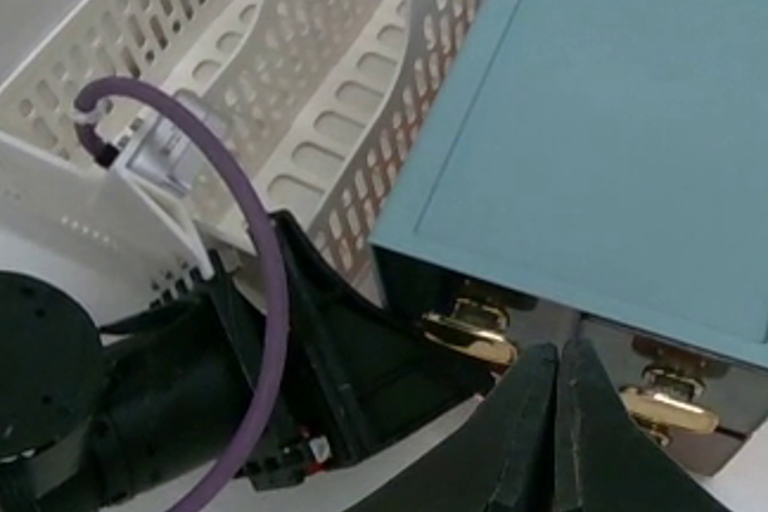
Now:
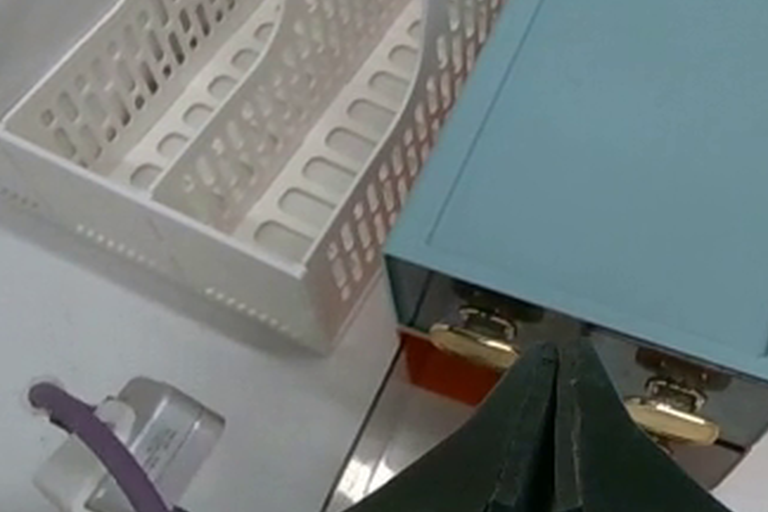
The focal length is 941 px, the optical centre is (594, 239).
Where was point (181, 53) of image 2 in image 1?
[163, 38]
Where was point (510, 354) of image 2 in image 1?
[504, 345]
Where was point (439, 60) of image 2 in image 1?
[427, 40]
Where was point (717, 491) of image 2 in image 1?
[717, 483]
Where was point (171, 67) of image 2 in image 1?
[154, 52]
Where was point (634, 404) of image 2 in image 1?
[630, 394]
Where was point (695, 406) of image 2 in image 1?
[694, 395]
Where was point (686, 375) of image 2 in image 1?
[683, 364]
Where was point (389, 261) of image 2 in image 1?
[378, 252]
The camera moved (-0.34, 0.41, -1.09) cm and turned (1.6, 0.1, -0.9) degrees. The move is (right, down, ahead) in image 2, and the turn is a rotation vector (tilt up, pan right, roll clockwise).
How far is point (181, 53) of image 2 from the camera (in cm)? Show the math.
In image 1: (163, 38)
Lens distortion: small
With the camera's turn undone = (163, 38) rotated by (-1.6, -0.1, 0.9) degrees = (166, 58)
Disparity in x = 166 - 181 = -15 px
Pixels from centre = 166 - 594 = -428 px
Depth = (focal length · move right - pixels from centre · move ahead) / disparity = (941 · (-0.34) - (-428) · (-1.09)) / (-15) = (-319.94 - 466.52) / (-15) = -786.46 / (-15) = 52.4 cm
